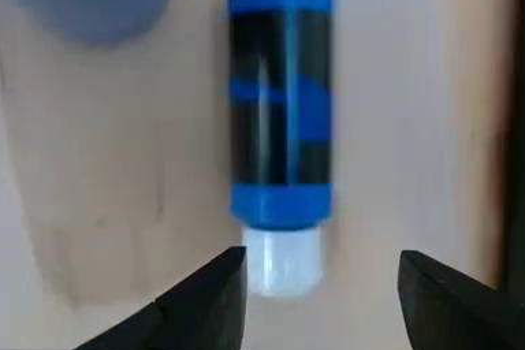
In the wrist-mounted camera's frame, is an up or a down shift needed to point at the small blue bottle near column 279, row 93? Up.
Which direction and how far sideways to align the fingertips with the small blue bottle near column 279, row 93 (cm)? Left: 1.1 cm.
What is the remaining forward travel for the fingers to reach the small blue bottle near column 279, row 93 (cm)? 3.3 cm.
